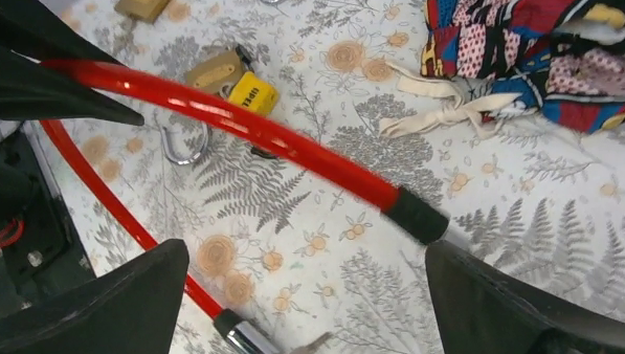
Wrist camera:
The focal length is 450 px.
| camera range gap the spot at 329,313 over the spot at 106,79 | 6.5 inches |
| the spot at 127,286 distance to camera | 3.9 inches |
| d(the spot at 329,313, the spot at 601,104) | 10.5 inches |
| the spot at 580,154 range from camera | 14.3 inches |
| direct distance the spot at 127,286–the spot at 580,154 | 14.6 inches |
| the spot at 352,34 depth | 18.9 inches |
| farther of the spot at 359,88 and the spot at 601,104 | the spot at 359,88 |
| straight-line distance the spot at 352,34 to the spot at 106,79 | 12.9 inches |
